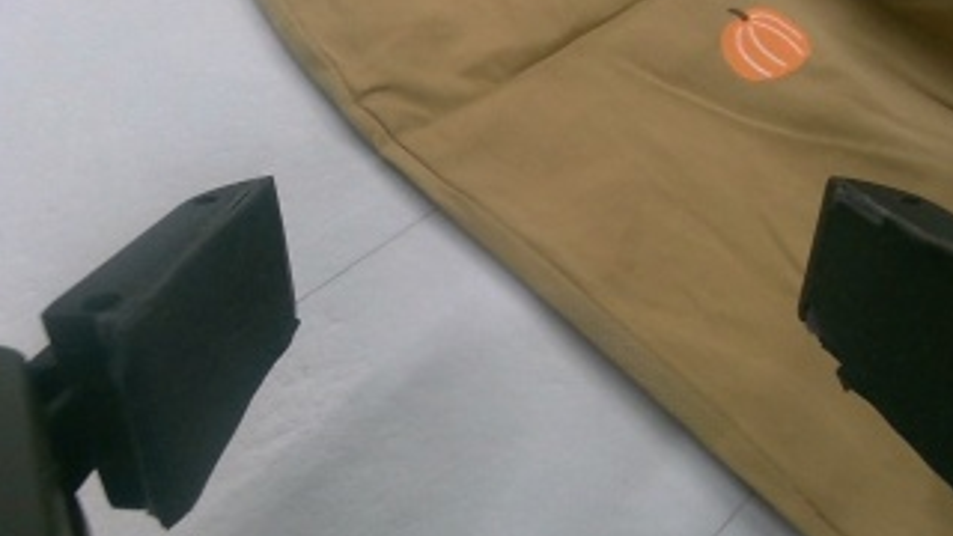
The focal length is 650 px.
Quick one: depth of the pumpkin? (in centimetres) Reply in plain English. I'd say 18 cm.
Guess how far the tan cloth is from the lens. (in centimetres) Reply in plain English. Approximately 17 cm.
